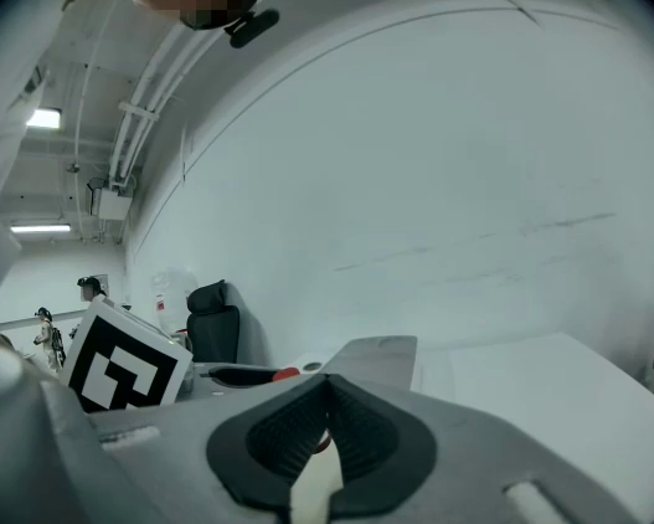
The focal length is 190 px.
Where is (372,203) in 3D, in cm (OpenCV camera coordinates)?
(15.2, -19.9, 60.8)

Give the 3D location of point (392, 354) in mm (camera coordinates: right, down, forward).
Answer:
(149, 206, 377)

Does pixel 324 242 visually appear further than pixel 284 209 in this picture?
No

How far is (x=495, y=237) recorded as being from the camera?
429mm

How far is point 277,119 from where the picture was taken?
2.692 ft

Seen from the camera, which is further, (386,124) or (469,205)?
(386,124)

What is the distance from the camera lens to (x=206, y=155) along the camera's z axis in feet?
3.743

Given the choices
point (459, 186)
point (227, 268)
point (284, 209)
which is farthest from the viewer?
point (227, 268)

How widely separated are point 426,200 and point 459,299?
0.316 meters

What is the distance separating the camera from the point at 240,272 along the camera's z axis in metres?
0.920

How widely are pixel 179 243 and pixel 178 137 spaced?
4.030 feet

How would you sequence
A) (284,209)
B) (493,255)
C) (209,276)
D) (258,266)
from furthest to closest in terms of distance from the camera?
(209,276) > (258,266) > (284,209) > (493,255)

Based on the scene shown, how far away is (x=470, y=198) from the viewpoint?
1.522ft

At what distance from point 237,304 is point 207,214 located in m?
0.628

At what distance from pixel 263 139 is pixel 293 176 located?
13.27 inches

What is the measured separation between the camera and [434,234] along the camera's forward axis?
51.6 cm

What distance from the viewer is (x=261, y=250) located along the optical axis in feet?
2.775

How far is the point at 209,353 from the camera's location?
0.848 m

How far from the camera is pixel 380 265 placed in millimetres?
594

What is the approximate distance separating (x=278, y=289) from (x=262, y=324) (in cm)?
21.3

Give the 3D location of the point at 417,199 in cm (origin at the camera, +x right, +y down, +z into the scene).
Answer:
(27.9, -19.9, 54.0)

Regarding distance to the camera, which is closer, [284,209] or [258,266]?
[284,209]

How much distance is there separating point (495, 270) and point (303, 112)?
0.973 meters
